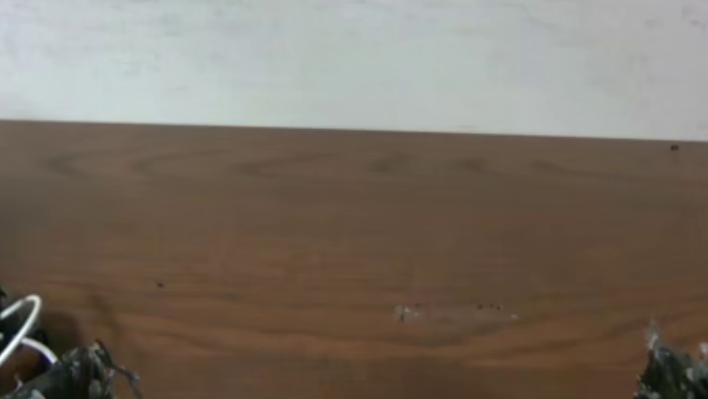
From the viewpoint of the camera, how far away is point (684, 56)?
1.869 feet

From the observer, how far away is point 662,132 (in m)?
0.612

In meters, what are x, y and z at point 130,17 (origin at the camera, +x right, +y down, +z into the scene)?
(-0.236, -0.193, 0.570)

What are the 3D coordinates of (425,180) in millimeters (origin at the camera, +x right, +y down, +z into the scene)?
(70, -18, 522)

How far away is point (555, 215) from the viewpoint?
472mm

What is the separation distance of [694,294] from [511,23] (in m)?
0.320

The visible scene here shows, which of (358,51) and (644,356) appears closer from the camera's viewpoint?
(644,356)

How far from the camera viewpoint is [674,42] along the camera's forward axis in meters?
0.562

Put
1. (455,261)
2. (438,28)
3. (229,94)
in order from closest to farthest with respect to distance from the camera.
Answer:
(455,261) < (438,28) < (229,94)

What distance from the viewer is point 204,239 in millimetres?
428

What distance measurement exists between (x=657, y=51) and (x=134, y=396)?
0.588 m

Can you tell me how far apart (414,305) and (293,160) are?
241 mm

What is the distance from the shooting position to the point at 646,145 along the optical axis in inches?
23.80

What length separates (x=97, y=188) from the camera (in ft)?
1.624

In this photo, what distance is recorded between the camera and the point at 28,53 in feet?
1.948

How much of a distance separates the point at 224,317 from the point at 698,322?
318 millimetres

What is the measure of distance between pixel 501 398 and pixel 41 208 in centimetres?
40.2

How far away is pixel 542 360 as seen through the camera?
12.76 inches

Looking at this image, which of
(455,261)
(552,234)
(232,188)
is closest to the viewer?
(455,261)

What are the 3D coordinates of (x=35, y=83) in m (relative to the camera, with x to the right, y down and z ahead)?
(-0.363, -0.132, 0.611)

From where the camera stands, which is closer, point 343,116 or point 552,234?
point 552,234

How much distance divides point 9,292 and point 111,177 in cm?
17.0

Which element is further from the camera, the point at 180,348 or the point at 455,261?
the point at 455,261
